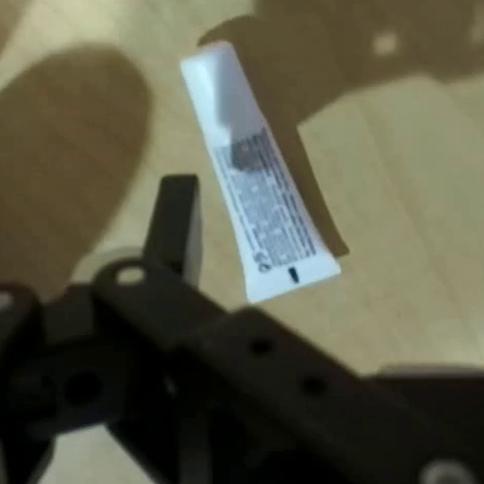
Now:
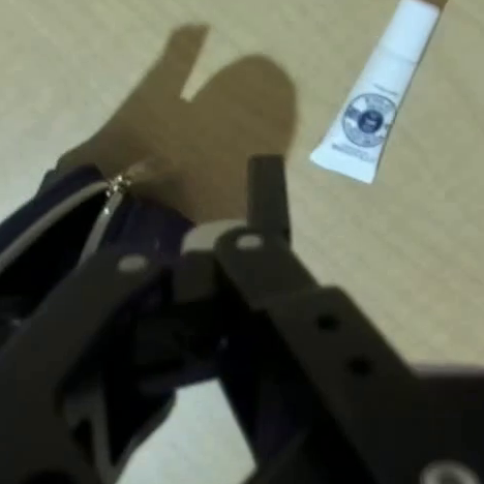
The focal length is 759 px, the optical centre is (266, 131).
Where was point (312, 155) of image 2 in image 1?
hidden
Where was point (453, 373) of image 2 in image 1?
on the gripper
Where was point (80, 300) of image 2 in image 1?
on the gripper
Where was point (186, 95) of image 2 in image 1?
out of view
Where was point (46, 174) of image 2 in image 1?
out of view
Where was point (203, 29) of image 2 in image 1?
out of view
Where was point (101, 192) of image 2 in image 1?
out of view
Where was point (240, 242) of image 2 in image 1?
on the gripper
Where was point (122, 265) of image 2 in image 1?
on the gripper
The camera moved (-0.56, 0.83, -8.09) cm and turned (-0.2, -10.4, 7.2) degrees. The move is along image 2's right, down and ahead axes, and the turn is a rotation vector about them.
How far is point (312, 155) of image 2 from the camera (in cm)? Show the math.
Match in image 1: hidden, so can't triangulate
Estimated depth ≈ 28.4 cm
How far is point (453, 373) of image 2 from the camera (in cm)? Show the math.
Match in image 1: it moves with the camera, so can't triangulate
Estimated depth ≈ 9.9 cm
